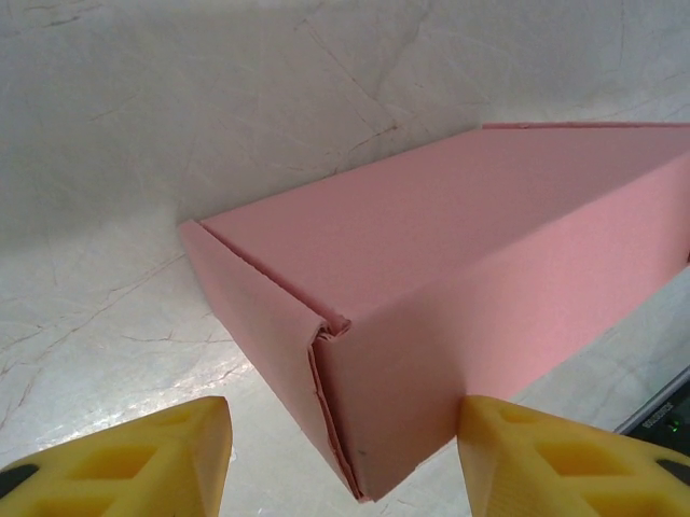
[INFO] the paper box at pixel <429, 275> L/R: right
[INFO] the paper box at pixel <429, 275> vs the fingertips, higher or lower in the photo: higher
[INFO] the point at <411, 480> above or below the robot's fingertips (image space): below
